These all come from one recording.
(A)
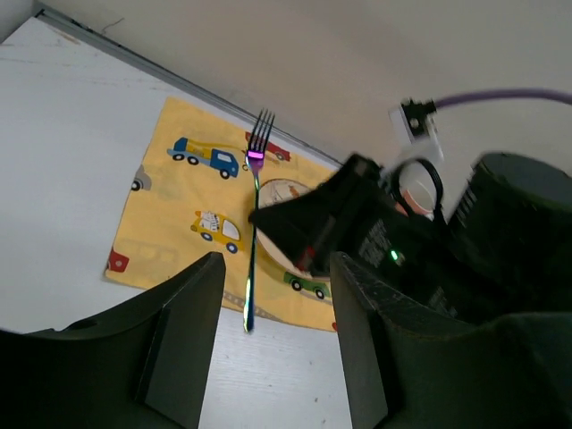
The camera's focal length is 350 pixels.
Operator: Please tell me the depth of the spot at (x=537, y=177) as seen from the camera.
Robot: 17.9 centimeters
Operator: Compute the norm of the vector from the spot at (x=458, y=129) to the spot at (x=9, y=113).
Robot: 80.5 centimeters
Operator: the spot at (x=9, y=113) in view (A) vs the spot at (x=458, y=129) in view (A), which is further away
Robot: the spot at (x=458, y=129) in view (A)
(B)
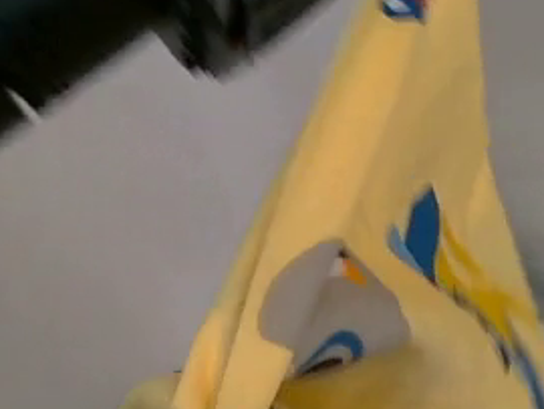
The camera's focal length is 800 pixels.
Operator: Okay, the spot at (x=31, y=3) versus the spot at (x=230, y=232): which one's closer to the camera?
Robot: the spot at (x=31, y=3)
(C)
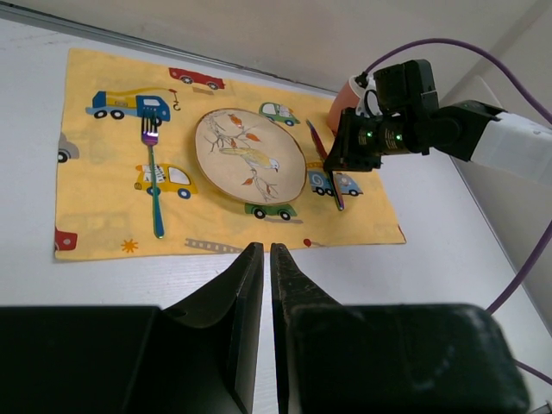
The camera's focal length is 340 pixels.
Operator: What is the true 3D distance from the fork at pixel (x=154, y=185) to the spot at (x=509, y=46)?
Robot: 90.1 centimeters
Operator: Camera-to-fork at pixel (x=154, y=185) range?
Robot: 46.8 centimeters
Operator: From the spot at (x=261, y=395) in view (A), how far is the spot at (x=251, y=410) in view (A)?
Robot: 2.1 centimeters
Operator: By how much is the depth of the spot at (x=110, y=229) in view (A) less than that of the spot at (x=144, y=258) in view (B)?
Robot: 21.3 centimeters
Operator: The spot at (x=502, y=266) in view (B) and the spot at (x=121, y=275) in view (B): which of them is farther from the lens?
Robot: the spot at (x=121, y=275) in view (B)
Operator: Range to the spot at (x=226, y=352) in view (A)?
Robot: 43.0 centimeters
